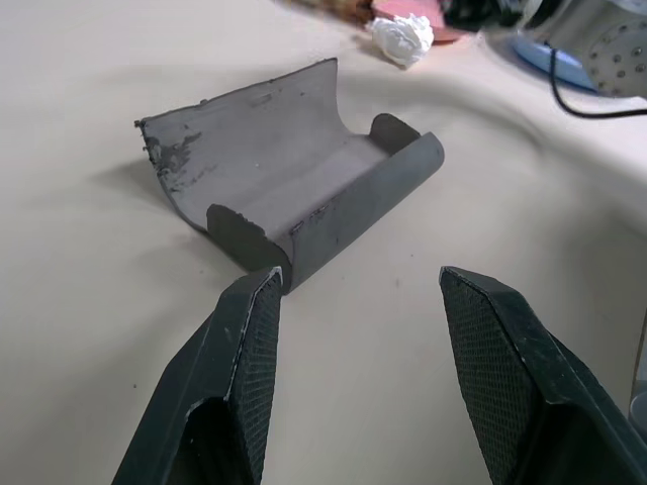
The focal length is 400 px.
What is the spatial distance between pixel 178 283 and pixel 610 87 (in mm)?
344

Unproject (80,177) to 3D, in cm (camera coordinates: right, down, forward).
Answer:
(-13.5, -3.8, 22.0)

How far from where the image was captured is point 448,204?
0.259m

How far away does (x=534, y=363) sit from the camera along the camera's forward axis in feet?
0.206

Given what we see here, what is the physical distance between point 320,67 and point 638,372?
0.247m

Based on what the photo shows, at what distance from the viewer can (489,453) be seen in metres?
0.076

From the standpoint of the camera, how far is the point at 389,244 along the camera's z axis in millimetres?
226

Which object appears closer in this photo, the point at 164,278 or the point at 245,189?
the point at 164,278

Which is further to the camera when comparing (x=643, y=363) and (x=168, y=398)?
(x=643, y=363)

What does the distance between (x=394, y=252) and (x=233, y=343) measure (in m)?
0.164

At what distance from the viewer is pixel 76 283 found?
17.5cm

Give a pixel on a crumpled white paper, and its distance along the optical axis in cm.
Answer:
(402, 36), 39.5 cm

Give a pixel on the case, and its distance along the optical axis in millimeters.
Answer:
(294, 171), 255 millimeters

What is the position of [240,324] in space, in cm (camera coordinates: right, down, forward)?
(-1.5, 1.4, 7.1)

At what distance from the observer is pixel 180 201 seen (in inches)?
8.34

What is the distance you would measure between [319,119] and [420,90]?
146mm

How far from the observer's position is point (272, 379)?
0.297ft

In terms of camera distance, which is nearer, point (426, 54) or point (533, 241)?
point (533, 241)

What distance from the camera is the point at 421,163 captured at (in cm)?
24.5
